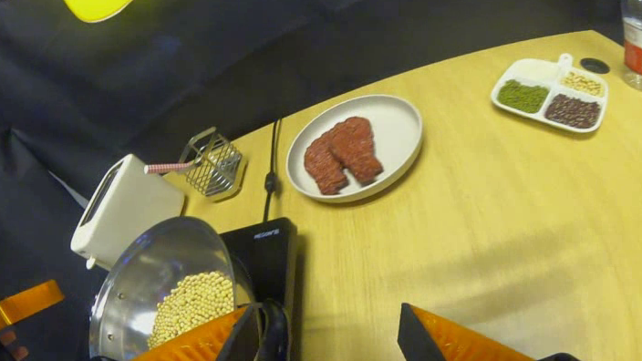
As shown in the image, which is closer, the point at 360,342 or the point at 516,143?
the point at 360,342

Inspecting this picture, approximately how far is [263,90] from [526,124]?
0.496 metres

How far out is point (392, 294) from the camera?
261mm

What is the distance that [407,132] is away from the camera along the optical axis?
1.300 feet

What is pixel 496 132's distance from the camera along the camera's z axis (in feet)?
1.073

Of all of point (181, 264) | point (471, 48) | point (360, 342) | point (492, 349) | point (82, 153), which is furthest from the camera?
point (82, 153)

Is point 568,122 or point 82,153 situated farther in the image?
point 82,153

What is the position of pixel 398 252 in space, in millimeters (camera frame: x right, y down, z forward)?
(82, 86, 293)

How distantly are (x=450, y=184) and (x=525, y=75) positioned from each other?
0.853 feet

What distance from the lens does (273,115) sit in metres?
0.629

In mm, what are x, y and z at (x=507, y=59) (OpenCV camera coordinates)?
(347, -262, 423)

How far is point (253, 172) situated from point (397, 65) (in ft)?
1.211

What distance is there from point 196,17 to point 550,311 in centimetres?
71.4

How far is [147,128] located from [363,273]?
2.124 ft

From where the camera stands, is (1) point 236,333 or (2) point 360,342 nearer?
(1) point 236,333

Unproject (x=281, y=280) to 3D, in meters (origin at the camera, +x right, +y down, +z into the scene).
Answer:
(-0.038, 0.107, 0.260)

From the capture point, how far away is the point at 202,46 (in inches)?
19.70

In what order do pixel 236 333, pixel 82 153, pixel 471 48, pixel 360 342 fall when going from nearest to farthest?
pixel 236 333 → pixel 360 342 → pixel 471 48 → pixel 82 153

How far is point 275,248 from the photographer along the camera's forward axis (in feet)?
0.961

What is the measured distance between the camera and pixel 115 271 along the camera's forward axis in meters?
0.289

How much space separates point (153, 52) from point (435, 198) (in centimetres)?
61.9

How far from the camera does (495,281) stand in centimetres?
21.6

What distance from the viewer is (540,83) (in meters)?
0.321
